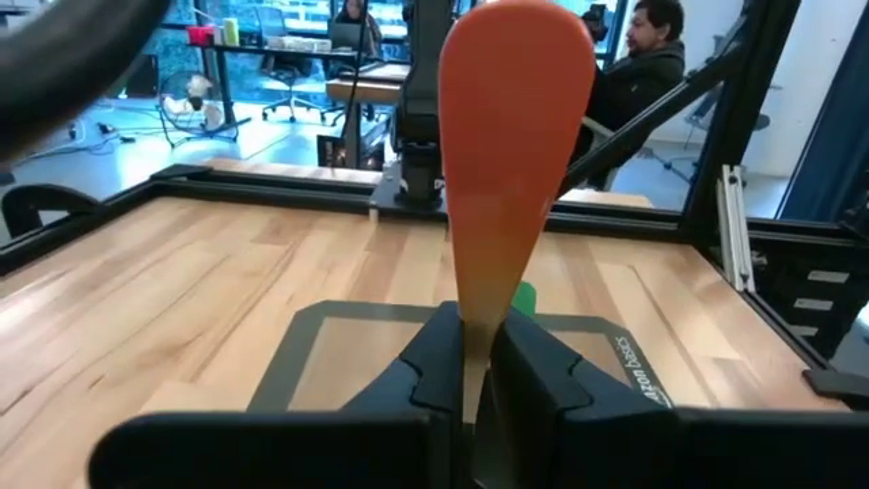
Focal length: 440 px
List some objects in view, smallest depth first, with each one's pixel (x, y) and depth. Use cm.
- gray baking mat: [614, 349]; 37.2 cm
- black drawer cabinet: [820, 299]; 57.4 cm
- green object: [231, 25]; 414.9 cm
- black desk: [220, 50]; 415.8 cm
- office chair: [287, 68]; 432.5 cm

